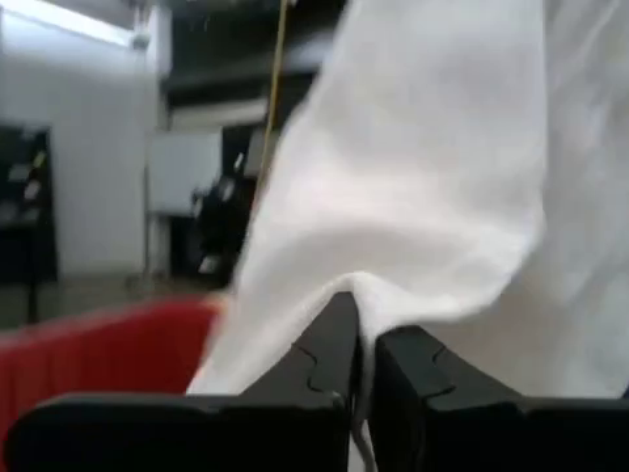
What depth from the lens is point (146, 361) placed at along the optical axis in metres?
0.486

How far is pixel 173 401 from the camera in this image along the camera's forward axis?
0.117 ft

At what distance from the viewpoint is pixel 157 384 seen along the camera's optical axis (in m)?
0.500

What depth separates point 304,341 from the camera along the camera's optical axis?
7.7cm

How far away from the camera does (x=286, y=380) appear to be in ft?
0.206

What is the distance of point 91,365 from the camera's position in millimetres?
433

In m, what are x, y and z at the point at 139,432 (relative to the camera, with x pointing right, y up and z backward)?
(-0.015, -0.017, -0.036)

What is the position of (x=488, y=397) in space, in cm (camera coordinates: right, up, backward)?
(2.4, -2.2, -5.8)

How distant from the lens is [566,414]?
1.34 inches

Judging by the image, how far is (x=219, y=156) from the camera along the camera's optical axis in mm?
3987

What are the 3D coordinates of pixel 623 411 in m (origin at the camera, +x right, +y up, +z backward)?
(0.025, -0.014, -0.034)

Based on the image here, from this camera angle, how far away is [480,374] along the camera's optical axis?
0.065m
